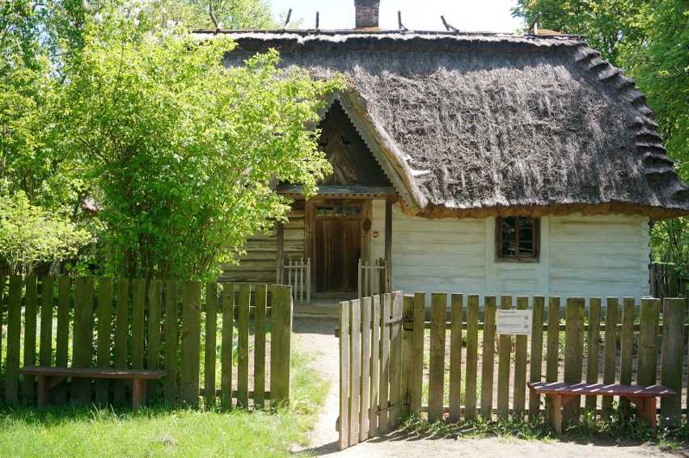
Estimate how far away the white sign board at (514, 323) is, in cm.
639.1
